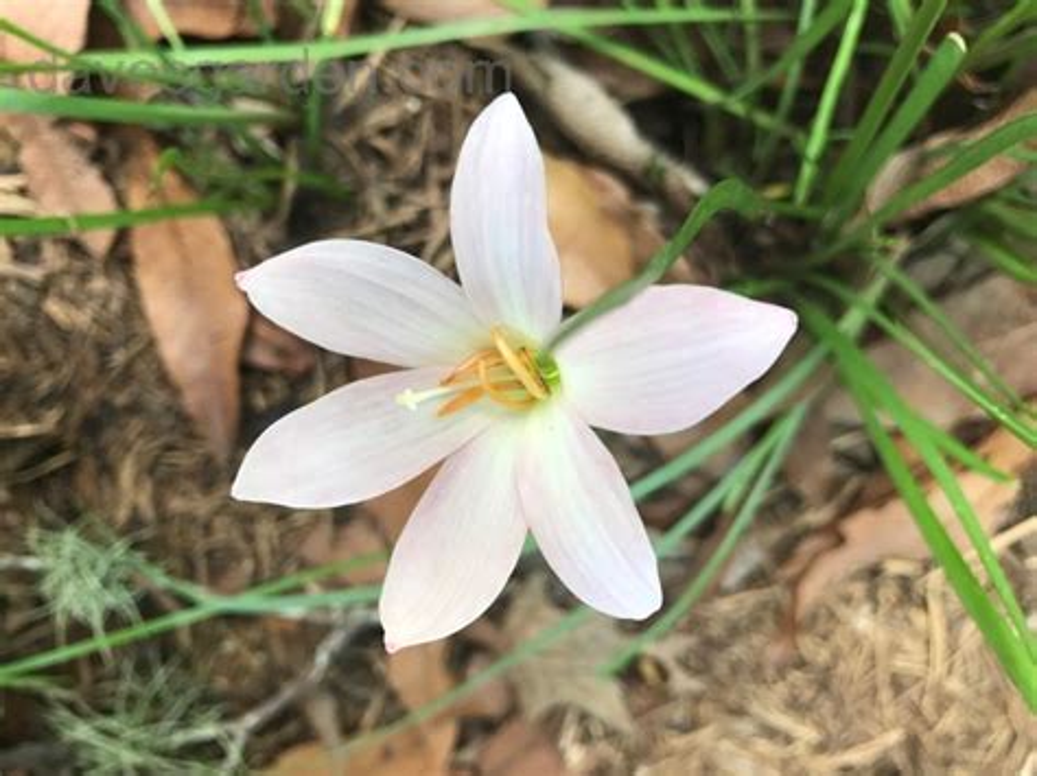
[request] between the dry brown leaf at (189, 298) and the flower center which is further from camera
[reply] the dry brown leaf
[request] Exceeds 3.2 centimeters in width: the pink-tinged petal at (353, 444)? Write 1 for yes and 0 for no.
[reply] 0
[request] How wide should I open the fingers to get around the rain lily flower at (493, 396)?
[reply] 6.7 centimeters
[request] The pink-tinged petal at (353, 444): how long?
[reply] 3.5 centimeters
